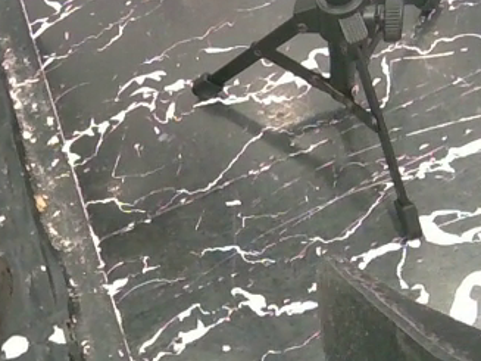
Operator: which way to nudge the arm for the stand at pixel (351, 5), left or right
Robot: right
Operator: Compute the distance along the gripper's forward axis from the finger tips to the stand at pixel (351, 5).
Robot: 160 mm
